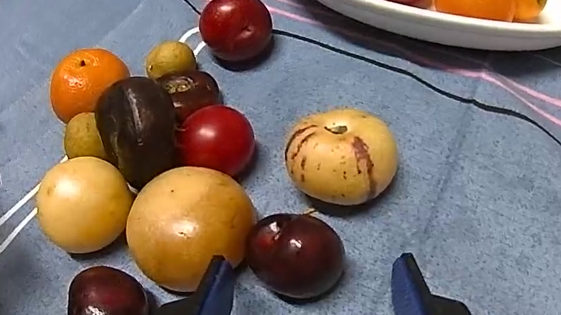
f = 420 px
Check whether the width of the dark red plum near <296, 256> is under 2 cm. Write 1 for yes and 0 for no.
0

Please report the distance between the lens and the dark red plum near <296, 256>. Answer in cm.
Approx. 12.2 cm

